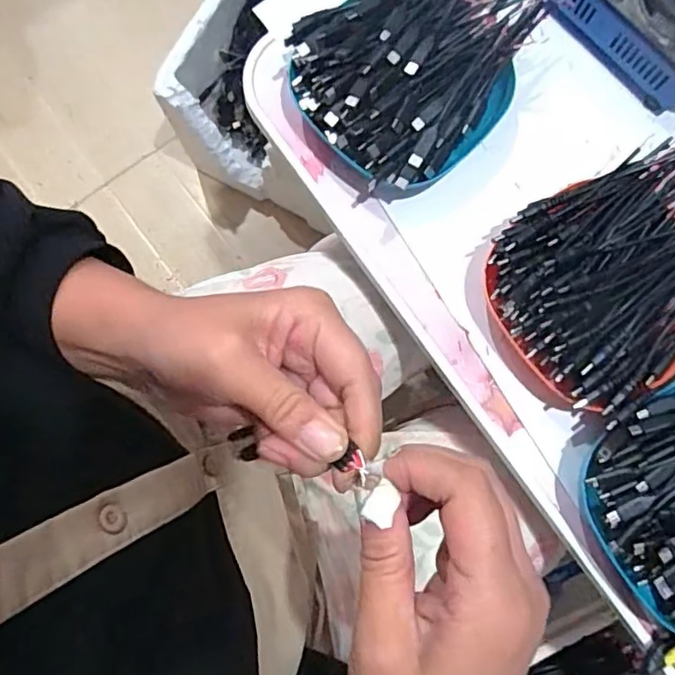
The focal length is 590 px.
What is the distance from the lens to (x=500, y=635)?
0.198m

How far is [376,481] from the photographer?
227mm

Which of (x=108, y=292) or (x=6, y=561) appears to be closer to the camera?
(x=6, y=561)

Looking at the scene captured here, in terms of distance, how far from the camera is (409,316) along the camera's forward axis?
406mm

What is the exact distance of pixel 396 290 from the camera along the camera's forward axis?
408 millimetres

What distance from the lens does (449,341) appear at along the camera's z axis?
1.328ft

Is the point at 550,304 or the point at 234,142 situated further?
the point at 234,142

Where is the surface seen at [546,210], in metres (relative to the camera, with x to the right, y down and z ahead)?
(0.134, -0.082, 0.376)

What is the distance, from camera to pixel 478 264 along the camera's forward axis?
0.410m

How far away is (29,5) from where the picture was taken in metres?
1.004

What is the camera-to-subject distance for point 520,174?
42.5cm

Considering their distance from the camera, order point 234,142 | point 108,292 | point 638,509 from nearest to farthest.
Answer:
point 108,292 < point 638,509 < point 234,142

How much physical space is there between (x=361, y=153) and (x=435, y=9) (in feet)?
0.354

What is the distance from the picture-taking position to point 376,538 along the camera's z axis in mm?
224

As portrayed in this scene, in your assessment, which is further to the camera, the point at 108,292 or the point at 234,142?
the point at 234,142

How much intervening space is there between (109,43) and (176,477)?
0.931 m

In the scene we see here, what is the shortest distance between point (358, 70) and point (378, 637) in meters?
0.313

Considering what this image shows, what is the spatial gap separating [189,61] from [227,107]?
125 mm

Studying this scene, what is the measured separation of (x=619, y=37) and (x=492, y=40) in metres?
0.095

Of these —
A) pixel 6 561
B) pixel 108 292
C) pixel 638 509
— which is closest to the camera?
pixel 6 561

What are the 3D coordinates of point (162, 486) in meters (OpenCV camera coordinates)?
(-0.081, 0.068, 0.275)

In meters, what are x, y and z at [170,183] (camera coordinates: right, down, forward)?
(-0.274, -0.253, 0.966)

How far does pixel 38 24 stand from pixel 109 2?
4.90 inches
